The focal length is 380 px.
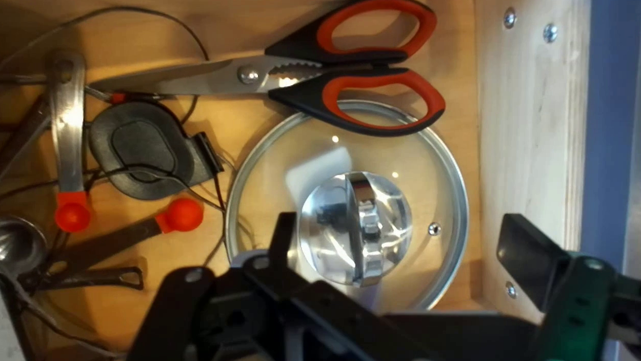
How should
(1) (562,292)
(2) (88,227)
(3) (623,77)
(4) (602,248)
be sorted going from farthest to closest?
1. (2) (88,227)
2. (4) (602,248)
3. (3) (623,77)
4. (1) (562,292)

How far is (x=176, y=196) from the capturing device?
25.7 cm

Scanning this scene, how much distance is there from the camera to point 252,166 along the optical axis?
0.257 meters

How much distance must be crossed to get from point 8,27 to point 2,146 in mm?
70

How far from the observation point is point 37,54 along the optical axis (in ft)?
0.737

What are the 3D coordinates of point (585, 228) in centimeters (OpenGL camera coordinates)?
(14.9, -2.7, -21.0)

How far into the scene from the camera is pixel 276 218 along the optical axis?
27.0 centimetres

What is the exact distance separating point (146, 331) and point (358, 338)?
0.160ft

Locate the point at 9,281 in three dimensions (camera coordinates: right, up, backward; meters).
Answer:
(-0.194, -0.063, -0.237)

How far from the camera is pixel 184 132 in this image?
0.781 ft

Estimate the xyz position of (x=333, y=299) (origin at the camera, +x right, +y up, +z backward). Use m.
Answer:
(0.003, -0.029, -0.091)

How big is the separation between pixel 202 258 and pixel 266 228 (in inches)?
1.97

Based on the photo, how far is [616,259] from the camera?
19.5 centimetres

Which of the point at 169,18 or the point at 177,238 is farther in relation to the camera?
the point at 177,238

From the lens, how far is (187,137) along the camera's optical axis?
24.0 centimetres

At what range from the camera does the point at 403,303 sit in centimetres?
29.6

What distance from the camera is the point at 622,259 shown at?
0.192m

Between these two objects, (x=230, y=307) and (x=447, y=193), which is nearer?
(x=230, y=307)

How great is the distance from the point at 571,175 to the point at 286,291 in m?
0.187

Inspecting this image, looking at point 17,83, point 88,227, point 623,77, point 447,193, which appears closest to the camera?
point 623,77

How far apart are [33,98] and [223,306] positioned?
0.207m

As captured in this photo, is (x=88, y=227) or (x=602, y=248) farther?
(x=88, y=227)

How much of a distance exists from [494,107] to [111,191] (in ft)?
0.869
